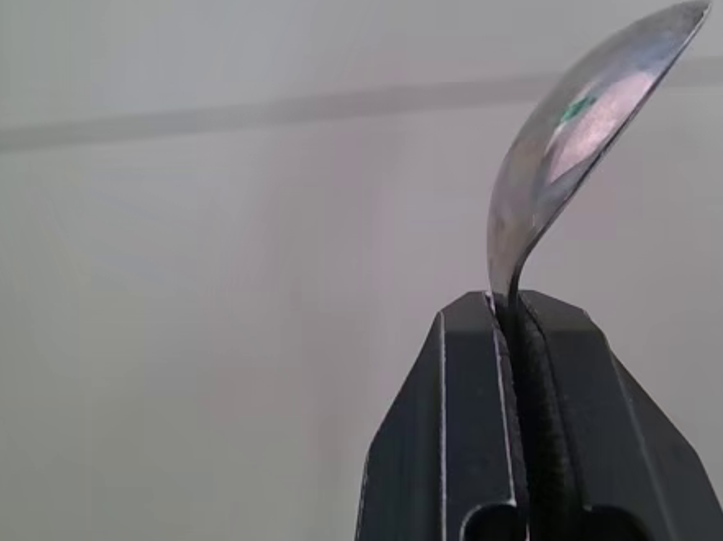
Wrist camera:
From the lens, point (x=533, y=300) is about 3 in away.
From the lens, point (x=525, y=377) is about 3 in away.
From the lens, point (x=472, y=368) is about 3 in away.
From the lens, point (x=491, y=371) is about 3 in away.
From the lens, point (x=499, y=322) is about 3 in away.
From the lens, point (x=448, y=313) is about 3 in away.
